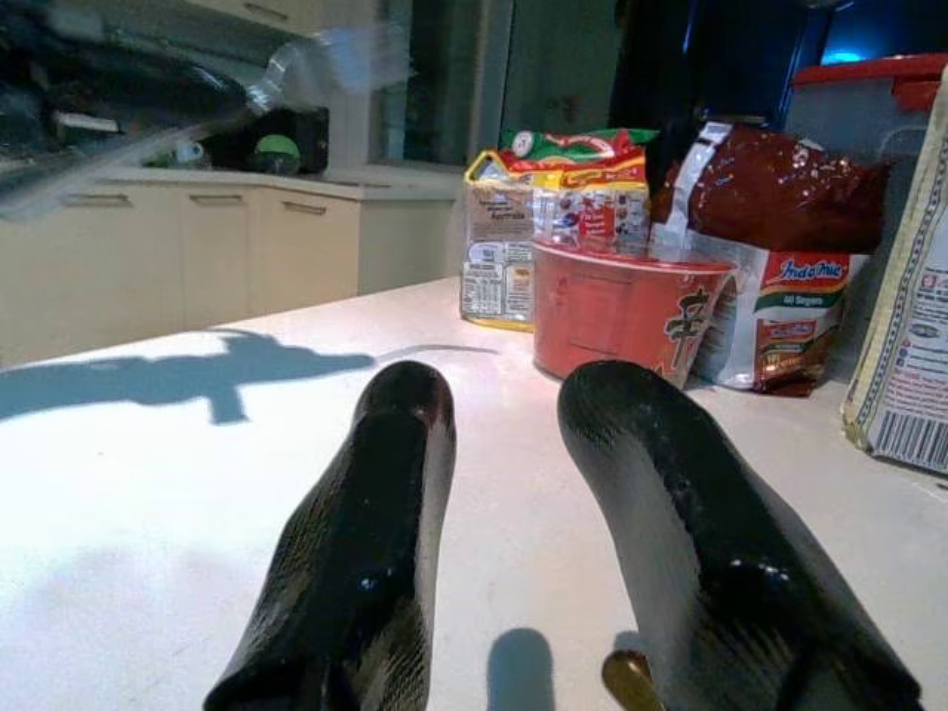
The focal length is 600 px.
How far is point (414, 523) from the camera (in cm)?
6.1
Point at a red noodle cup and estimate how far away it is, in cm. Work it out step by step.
Pixel: (640, 310)
Edges: (536, 310), (706, 322)
Size in pixels = sqrt((706 - 536)^2 + (322 - 310)^2) = 170 px
Physical size ≈ 10.2 cm
Depth = focal length * physical size / size in pixels = 600 * 10.2 / 170 = 36.0 cm
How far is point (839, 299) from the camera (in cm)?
38.2
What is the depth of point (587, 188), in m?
0.450
